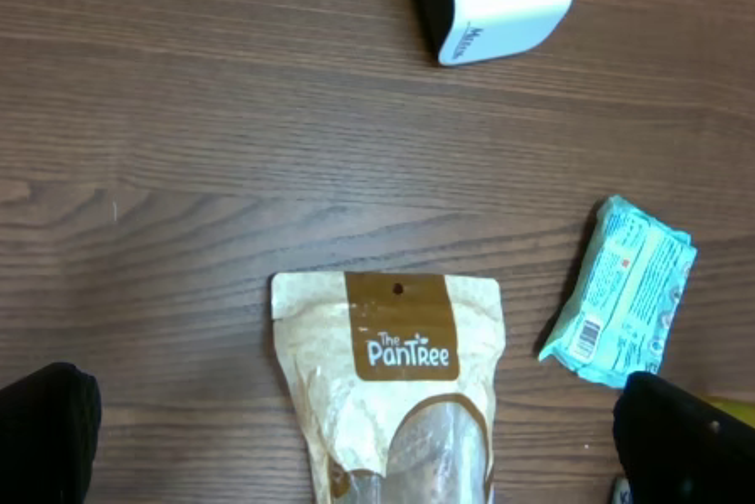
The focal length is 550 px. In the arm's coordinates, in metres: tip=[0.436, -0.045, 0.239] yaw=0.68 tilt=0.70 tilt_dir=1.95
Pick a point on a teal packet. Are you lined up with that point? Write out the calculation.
Teal packet: at (607, 341)
Going straight down, the gripper lands at: (248, 338)
Offset right in the image: about 0.230 m
Offset up in the image: about 0.000 m
Image right, in the arm's axes = (cos(yaw), sin(yaw)) = (cos(0.68), sin(0.68)) = (0.778, 0.629)
Image up, in the arm's axes = (-sin(yaw), cos(yaw)) = (-0.629, 0.778)
Move = offset right * image right + offset up * image up = 0.230 * (0.778, 0.629) + 0.000 * (-0.629, 0.778) = (0.179, 0.145) m
Target = tip + move = (0.436, -0.045) + (0.179, 0.145) = (0.615, 0.100) m
Distance to move = sqrt(0.179^2 + 0.145^2) = 0.230 m
Lined up (within 0.02 m)? 0.230 >= 0.02, so no
